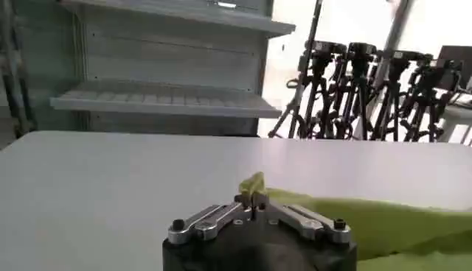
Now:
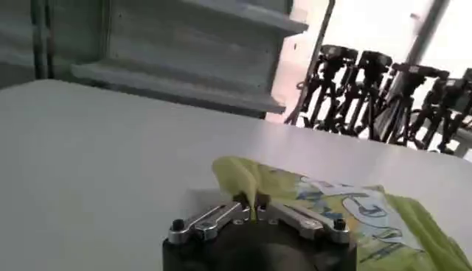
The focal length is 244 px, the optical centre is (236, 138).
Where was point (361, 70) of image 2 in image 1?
[349, 62]
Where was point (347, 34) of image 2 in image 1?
[328, 25]
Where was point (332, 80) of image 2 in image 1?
[322, 76]
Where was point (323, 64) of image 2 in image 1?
[311, 61]
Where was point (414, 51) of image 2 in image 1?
[392, 34]
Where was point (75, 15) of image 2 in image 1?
[44, 40]
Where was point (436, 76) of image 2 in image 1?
[419, 59]
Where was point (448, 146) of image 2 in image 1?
[437, 125]
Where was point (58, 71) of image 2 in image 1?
[36, 105]
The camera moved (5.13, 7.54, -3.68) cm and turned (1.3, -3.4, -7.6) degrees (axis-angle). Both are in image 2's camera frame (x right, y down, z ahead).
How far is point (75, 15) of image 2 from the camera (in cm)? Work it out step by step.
In image 1: (44, 40)
Lens distortion: small
Without the rotation = (44, 40) rotated by (-1.3, 3.4, 7.6) degrees = (81, 28)
Disparity in y = 28 − 15 = 13 px
Pixels from centre = 28 − 138 = -110 px
Depth = (focal length × move down − pixels from centre × move ahead) / disparity = (244 × 7.54 − (-110) × (-3.68)) / 13 = (1839.76 − 404.8) / 13 = 1434.96 / 13 = 110.4 cm
